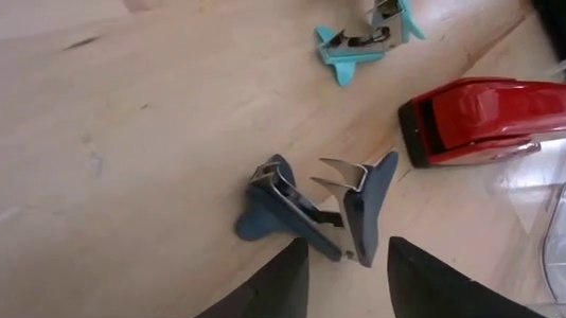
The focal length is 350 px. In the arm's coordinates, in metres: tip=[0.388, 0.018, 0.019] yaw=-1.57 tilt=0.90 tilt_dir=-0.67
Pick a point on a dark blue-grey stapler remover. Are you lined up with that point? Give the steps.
Dark blue-grey stapler remover: pixel (290, 211)
Going straight down, the gripper lands at: (352, 252)
Error right in the image ≈ -0.010 m
Error up in the image ≈ 0.017 m
Image right, in the arm's axes = (cos(yaw), sin(yaw)) = (cos(-1.57), sin(-1.57)) = (0.001, -1.000)
Image up, in the arm's axes = (-sin(yaw), cos(yaw)) = (1.000, 0.001)
Move = error right · image right + error up · image up = -0.010 · (0.001, -1.000) + 0.017 · (1.000, 0.001) = (0.017, 0.010) m
Target = tip + move = (0.388, 0.018) + (0.017, 0.010) = (0.405, 0.028) m
Distance to move = √(0.017² + 0.010²) = 0.01972 m
Lined up (within 0.02 m)? 0.01972 < 0.02, so yes
